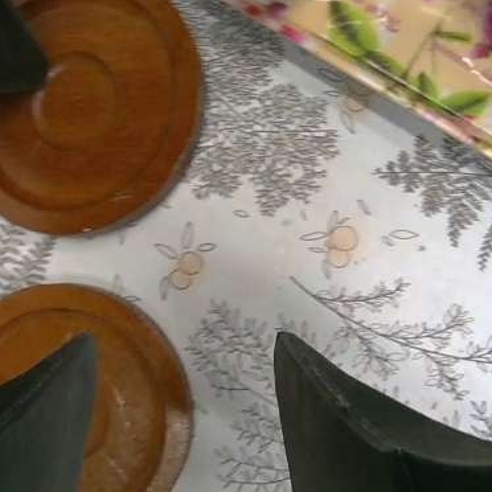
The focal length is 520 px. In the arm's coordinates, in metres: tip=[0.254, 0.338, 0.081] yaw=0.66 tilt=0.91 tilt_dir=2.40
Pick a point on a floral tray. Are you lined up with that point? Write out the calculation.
Floral tray: pixel (431, 29)
Spot straight below the gripper: (219, 329)
Error right in the picture ≈ 0.080 m
Error up in the picture ≈ 0.113 m
Picture right, in the arm's axes = (cos(yaw), sin(yaw)) = (cos(0.66), sin(0.66)) = (0.790, 0.613)
Picture up, in the arm's axes = (-sin(yaw), cos(yaw)) = (-0.613, 0.790)
Move = error right · picture right + error up · picture up = 0.080 · (0.790, 0.613) + 0.113 · (-0.613, 0.790) = (-0.006, 0.138) m
Goal = tip + move = (0.254, 0.338) + (-0.006, 0.138) = (0.248, 0.476) m
Length of the move = √((-0.006)² + 0.138²) = 0.138 m
Lined up (within 0.02 m)? 0.138 ≥ 0.02, so no
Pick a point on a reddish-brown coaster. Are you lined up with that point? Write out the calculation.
Reddish-brown coaster: pixel (78, 155)
Spot straight below the gripper: (219, 329)
Error right in the picture ≈ -0.056 m
Error up in the picture ≈ 0.071 m
Picture right, in the arm's axes = (cos(yaw), sin(yaw)) = (cos(0.66), sin(0.66)) = (0.790, 0.613)
Picture up, in the arm's axes = (-sin(yaw), cos(yaw)) = (-0.613, 0.790)
Move = error right · picture right + error up · picture up = -0.056 · (0.790, 0.613) + 0.071 · (-0.613, 0.790) = (-0.088, 0.022) m
Goal = tip + move = (0.254, 0.338) + (-0.088, 0.022) = (0.166, 0.360) m
Length of the move = √((-0.088)² + 0.022²) = 0.091 m
Lined up (within 0.02 m)? 0.091 ≥ 0.02, so no
